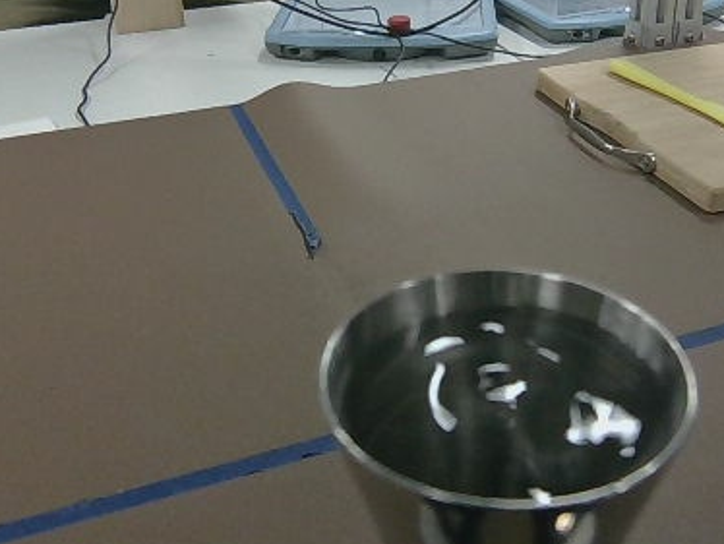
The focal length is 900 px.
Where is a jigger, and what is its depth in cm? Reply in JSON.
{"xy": [508, 407], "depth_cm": 20.5}
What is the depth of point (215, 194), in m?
0.582
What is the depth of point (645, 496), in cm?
18.0
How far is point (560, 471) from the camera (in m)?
0.197
